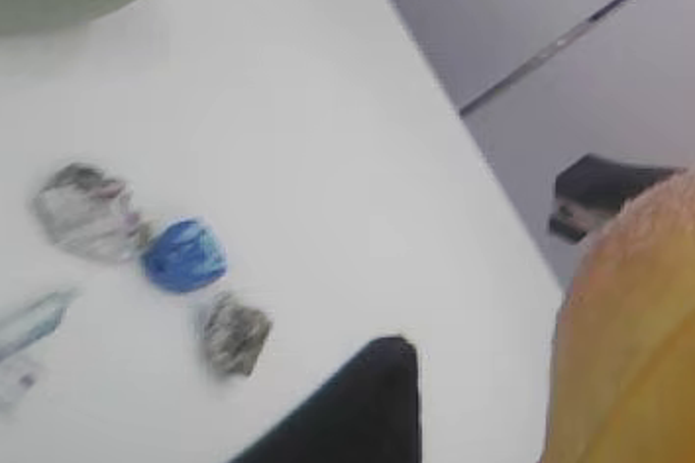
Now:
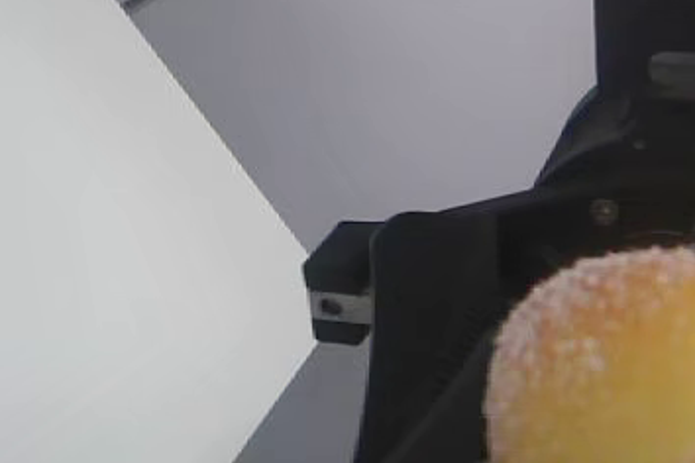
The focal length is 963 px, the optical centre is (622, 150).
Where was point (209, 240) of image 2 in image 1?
[513, 294]
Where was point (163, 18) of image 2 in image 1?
[485, 126]
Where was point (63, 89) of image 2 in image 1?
[417, 165]
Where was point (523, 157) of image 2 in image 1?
out of view
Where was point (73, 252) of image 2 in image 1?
[418, 285]
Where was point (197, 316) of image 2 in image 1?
[502, 352]
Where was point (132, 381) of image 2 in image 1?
[454, 391]
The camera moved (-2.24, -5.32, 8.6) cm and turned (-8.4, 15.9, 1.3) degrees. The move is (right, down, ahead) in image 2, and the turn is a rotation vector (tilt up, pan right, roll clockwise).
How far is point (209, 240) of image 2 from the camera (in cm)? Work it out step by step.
In image 1: (513, 294)
Lens distortion: small
With the camera's turn undone = (513, 294) rotated by (8.4, -15.9, -1.3) degrees = (231, 162)
Shift in y = 162 - 240 = -78 px
Pixels from centre = 162 - 150 = 12 px
Depth = (focal length × move down - pixels from centre × move ahead) / shift = (963 × (-5.32) - 12 × 8.6) / (-78) = (-5123.16 - 103.2) / (-78) = -5226.36 / (-78) = 67.0 cm
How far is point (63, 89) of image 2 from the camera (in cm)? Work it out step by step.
In image 1: (417, 165)
Lens distortion: small
With the camera's turn undone = (417, 165) rotated by (8.4, -15.9, -1.3) degrees = (107, 25)
Shift in y = 25 - 89 = -64 px
Pixels from centre = 25 - 150 = -125 px
Depth = (focal length × move down - pixels from centre × move ahead) / shift = (963 × (-5.32) - (-125) × 8.6) / (-64) = (-5123.16 - (-1075)) / (-64) = -4048.16 / (-64) = 63.3 cm
